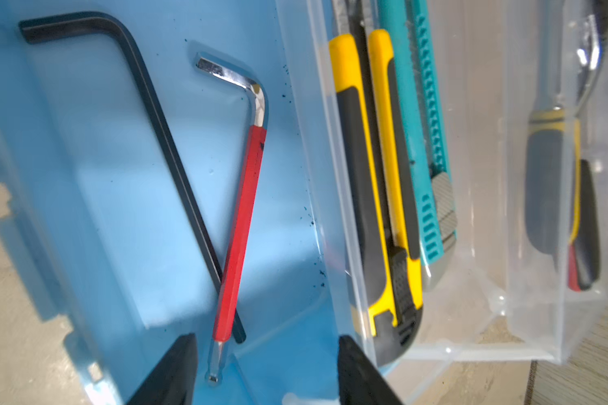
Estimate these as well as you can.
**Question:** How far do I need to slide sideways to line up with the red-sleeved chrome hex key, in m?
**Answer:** 0.031m left

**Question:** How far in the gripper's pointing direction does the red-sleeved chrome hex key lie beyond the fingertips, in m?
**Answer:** 0.114m

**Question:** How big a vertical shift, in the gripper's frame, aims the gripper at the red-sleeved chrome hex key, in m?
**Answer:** 0.080m up

